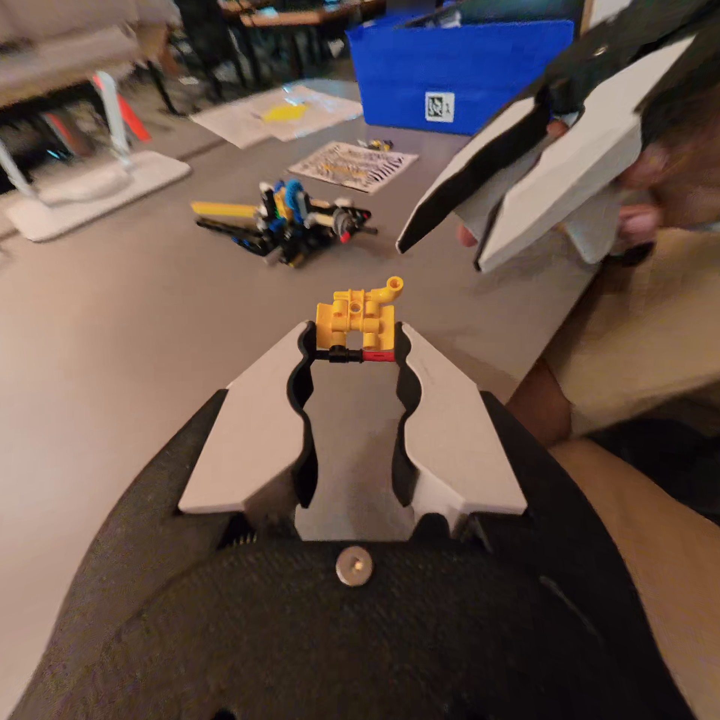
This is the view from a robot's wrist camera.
further back: the grey table at pixel <117, 350> or the spot at <632, 158> - The grey table at pixel <117, 350>
dist the grey table at pixel <117, 350> to the blue bin at pixel <456, 70> - 0.475 m
depth of the instruction sheet at pixel <352, 165> - 0.394 m
